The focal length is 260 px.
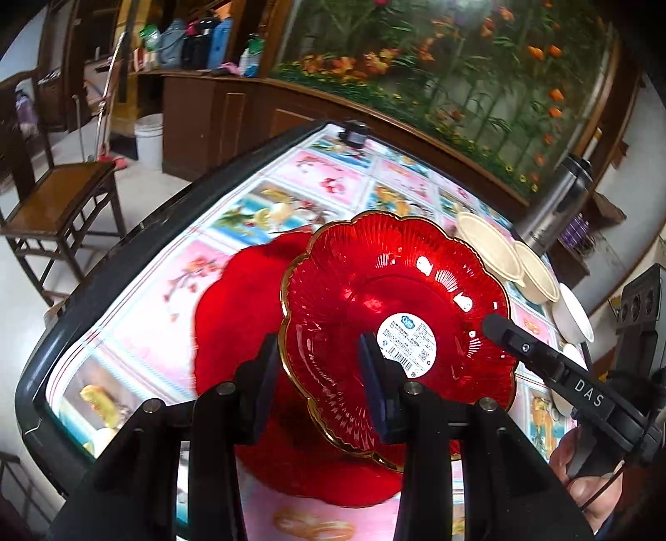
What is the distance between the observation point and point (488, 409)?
0.06 m

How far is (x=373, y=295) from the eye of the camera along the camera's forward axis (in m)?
0.17

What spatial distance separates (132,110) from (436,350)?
2.23m

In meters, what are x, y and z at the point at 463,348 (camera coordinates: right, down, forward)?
(0.102, 0.053, 0.157)

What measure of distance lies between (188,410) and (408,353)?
128 mm

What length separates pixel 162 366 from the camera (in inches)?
5.74

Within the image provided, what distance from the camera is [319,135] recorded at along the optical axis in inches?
21.04

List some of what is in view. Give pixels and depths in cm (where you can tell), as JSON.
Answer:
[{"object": "red scalloped plate", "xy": [396, 271], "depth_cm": 18.0}, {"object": "wooden chair", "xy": [58, 196]}, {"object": "steel jug", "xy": [558, 208]}]

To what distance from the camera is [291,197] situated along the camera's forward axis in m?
0.33

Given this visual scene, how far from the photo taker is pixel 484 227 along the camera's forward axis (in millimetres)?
382

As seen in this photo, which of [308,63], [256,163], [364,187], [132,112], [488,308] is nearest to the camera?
[488,308]

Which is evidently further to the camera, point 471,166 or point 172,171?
point 172,171

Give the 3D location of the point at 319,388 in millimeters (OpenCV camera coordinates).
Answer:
(0, 54, 111)

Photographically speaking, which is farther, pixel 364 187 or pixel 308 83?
pixel 308 83

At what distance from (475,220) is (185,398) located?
1.520 feet

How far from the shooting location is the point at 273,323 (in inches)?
7.73

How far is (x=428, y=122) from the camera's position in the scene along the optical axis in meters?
1.10

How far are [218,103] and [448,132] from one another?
125.0cm
